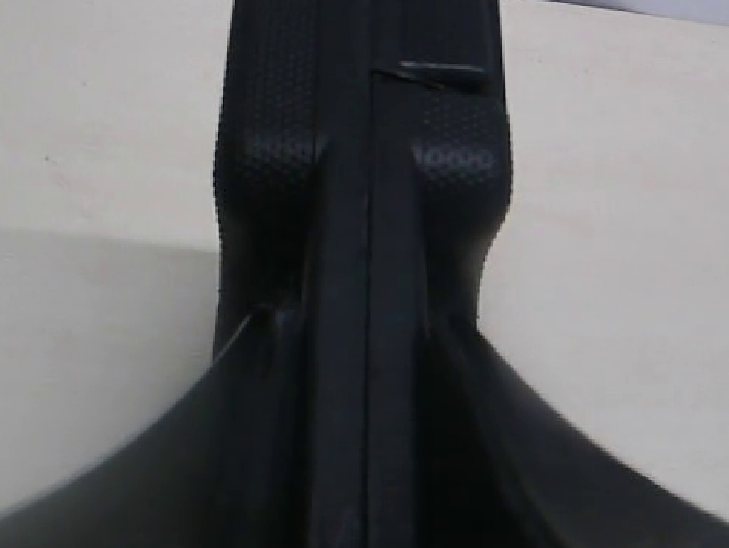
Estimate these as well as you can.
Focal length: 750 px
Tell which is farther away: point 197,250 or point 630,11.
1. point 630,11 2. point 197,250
1
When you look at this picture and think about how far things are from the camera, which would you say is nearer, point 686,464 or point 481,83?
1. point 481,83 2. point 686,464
1
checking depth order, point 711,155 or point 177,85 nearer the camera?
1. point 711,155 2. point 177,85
2
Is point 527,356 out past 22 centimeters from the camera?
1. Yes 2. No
1
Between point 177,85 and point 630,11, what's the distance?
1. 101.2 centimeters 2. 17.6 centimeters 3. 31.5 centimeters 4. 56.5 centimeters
3
